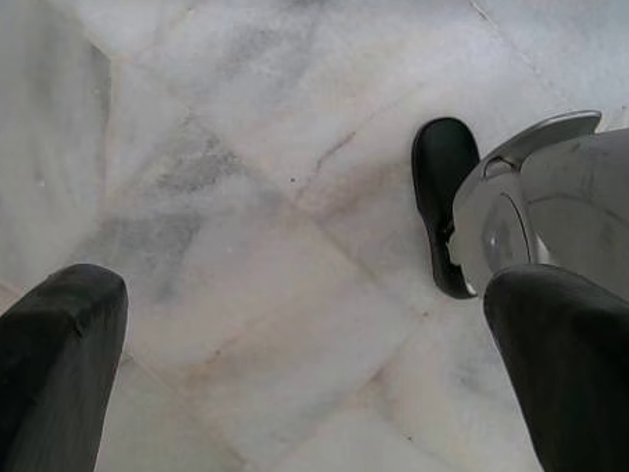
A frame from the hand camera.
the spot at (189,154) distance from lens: 0.628 meters
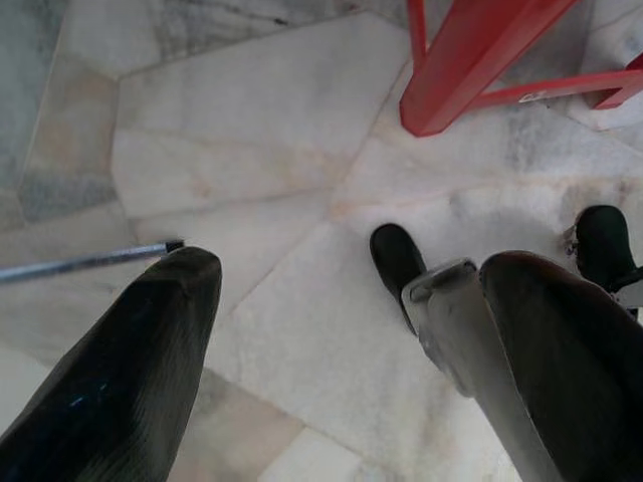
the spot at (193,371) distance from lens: 0.082 meters
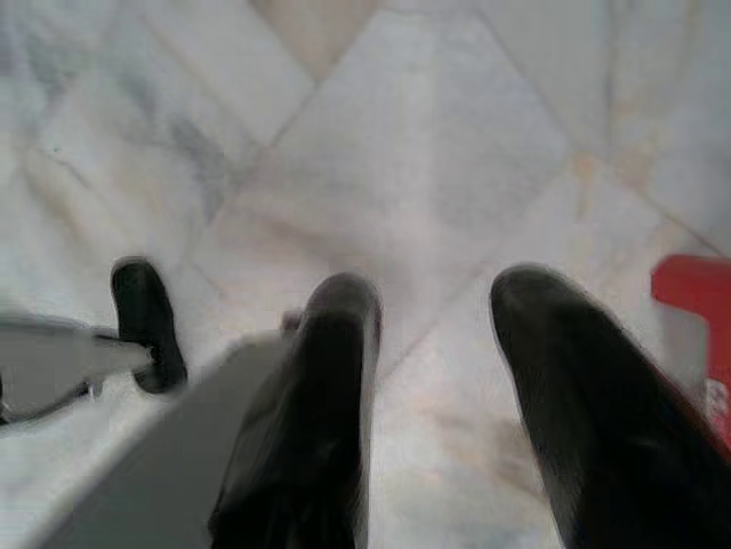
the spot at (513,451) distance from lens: 0.607 meters
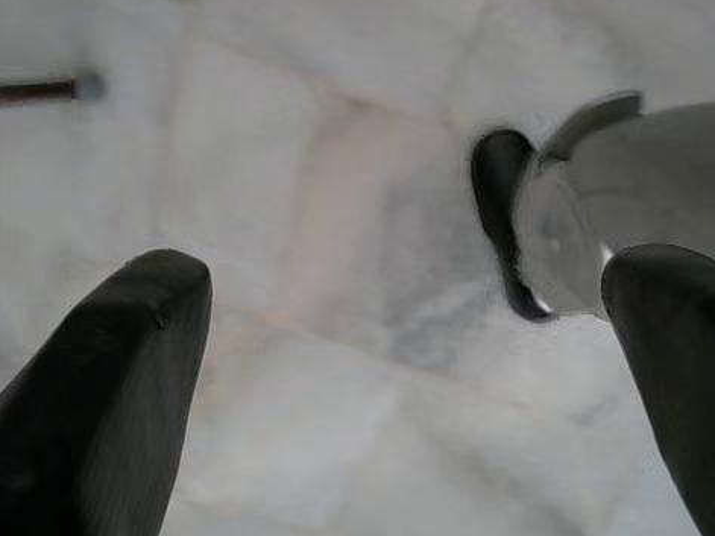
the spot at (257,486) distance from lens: 0.714 meters
